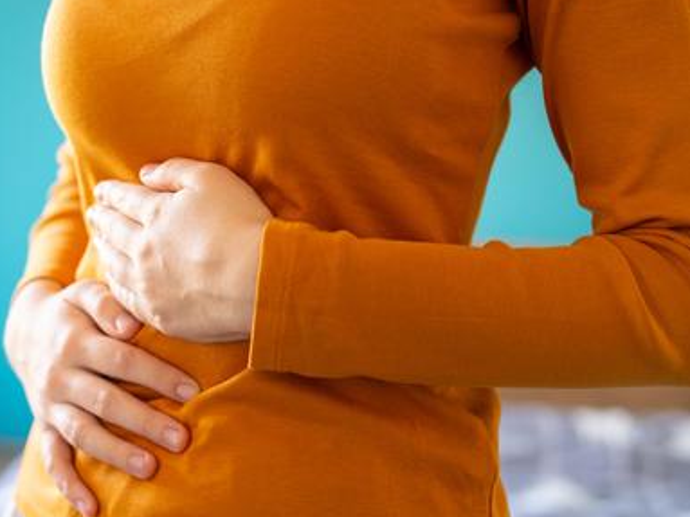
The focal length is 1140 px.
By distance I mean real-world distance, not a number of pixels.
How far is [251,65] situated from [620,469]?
1892 mm

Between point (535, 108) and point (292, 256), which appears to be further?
point (535, 108)

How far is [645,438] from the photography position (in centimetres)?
239

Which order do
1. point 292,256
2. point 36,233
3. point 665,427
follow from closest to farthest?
point 292,256 < point 36,233 < point 665,427

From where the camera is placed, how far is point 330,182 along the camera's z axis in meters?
0.66

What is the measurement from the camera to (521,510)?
2153 millimetres

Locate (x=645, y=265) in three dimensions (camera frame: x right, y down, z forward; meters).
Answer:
(0.16, 0.00, 0.62)

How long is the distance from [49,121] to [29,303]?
201 centimetres

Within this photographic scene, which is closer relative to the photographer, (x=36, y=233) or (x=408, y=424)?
(x=408, y=424)

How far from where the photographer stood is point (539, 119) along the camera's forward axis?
8.85 ft

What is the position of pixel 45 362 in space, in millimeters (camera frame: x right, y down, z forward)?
(-205, 72, 768)

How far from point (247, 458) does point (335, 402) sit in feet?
0.20

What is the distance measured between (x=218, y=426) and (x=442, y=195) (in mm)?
192

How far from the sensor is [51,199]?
942mm

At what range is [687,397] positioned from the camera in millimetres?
2586

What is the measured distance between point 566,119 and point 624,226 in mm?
70

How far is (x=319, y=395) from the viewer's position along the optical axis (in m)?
0.66

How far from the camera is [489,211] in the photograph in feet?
9.08

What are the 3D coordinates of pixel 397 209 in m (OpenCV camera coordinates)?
(0.03, -0.03, 0.67)

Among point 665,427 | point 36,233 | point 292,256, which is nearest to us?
point 292,256

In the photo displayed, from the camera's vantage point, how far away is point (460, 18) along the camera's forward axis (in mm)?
647

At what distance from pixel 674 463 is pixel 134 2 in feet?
6.30
